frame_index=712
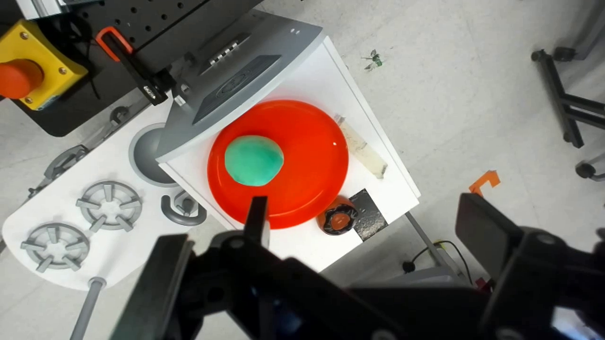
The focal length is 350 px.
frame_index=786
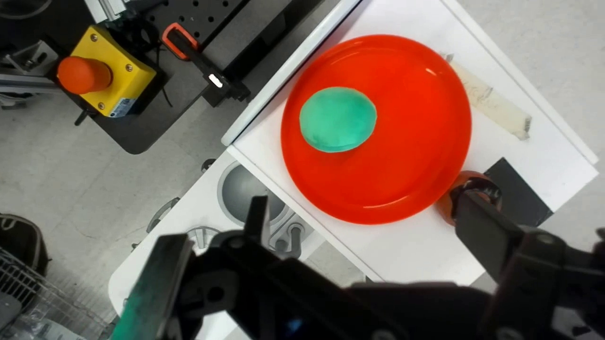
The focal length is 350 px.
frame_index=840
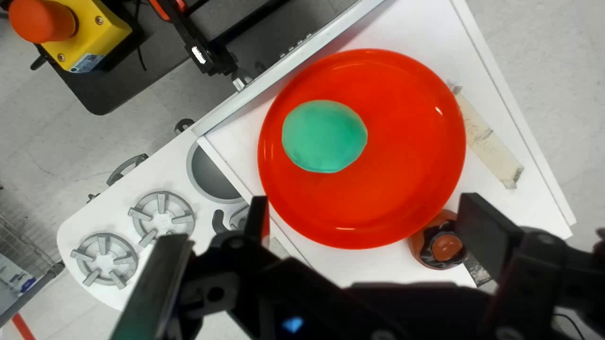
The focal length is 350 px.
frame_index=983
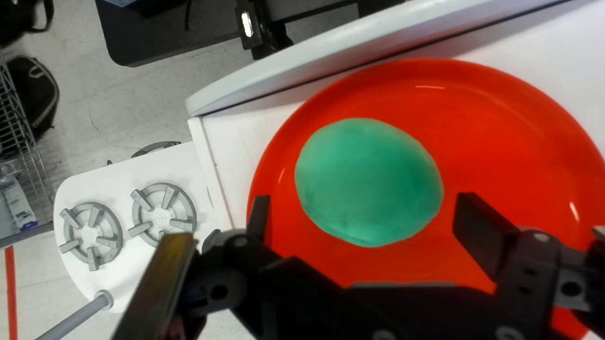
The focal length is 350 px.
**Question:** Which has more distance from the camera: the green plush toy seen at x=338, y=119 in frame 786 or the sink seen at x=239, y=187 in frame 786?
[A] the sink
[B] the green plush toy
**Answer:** [A]

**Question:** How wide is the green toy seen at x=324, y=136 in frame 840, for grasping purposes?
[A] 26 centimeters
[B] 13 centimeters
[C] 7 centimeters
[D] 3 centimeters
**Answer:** [C]

